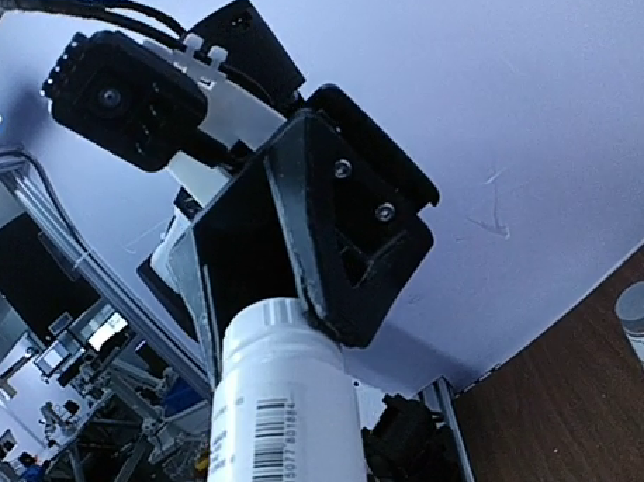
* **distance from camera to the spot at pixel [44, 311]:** 74 cm
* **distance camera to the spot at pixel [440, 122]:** 62 cm
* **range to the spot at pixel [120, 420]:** 378 cm
